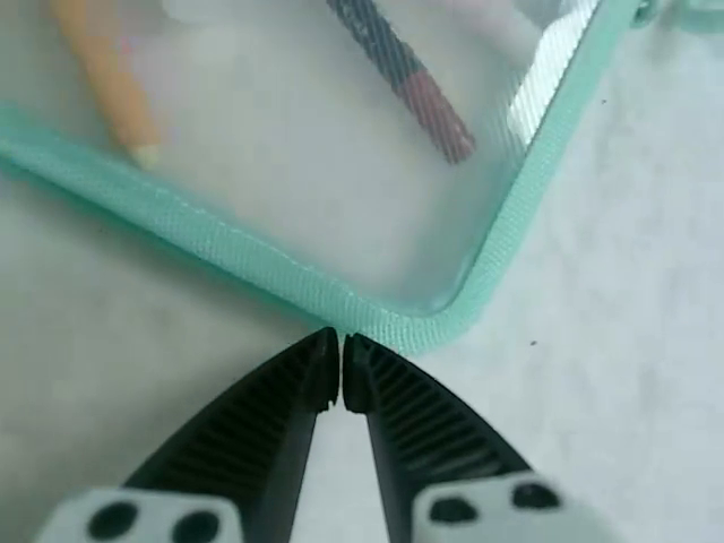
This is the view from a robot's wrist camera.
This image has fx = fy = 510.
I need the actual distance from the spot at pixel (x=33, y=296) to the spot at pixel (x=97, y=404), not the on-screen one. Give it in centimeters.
Approximately 3.4 centimeters.
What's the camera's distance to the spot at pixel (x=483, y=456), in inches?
3.6 inches, roughly.
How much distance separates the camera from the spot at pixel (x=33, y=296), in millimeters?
142 millimeters.
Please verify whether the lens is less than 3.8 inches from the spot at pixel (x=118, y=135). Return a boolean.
false
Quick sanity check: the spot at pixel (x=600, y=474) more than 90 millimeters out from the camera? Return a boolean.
true
